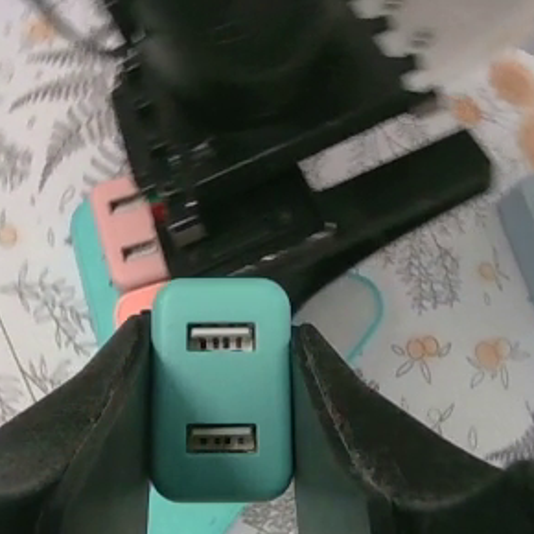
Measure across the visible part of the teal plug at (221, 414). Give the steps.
Actual span ≈ 3.8 cm
Opposite edges: (221, 278), (221, 499)
Span in pixels = 499 - 278 = 221 px
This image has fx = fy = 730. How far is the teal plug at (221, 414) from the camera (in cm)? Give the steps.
Depth = focal length · actual span / span in pixels = 730 · 3.8 / 221 = 12.6 cm
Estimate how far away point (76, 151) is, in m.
0.344
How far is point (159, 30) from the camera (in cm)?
18.4
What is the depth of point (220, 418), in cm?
12.6
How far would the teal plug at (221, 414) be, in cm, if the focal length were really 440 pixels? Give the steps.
Depth = focal length · actual span / span in pixels = 440 · 3.8 / 221 = 7.6 cm
